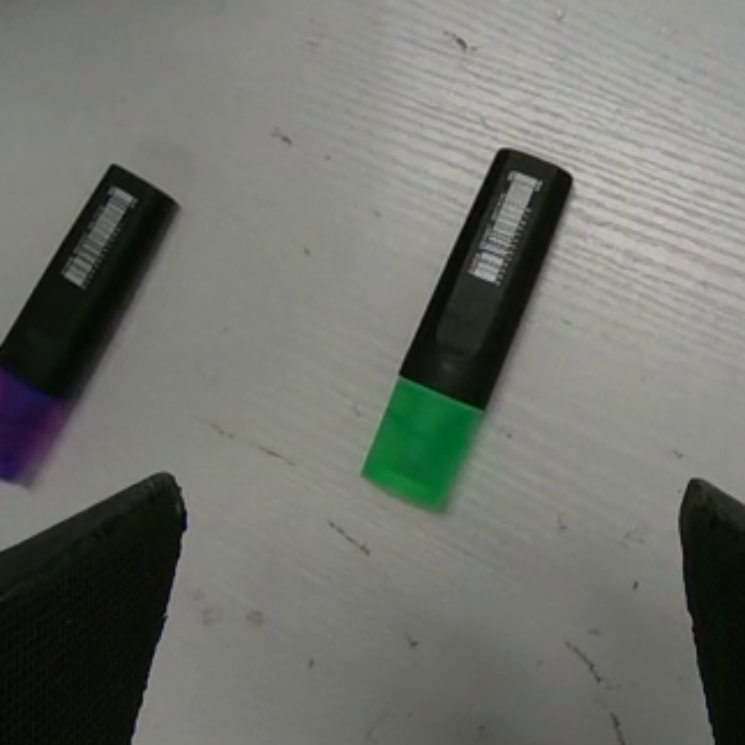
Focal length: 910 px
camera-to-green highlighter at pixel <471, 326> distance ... 25.7 cm
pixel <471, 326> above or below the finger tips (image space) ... above
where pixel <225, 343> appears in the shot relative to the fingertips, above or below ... above
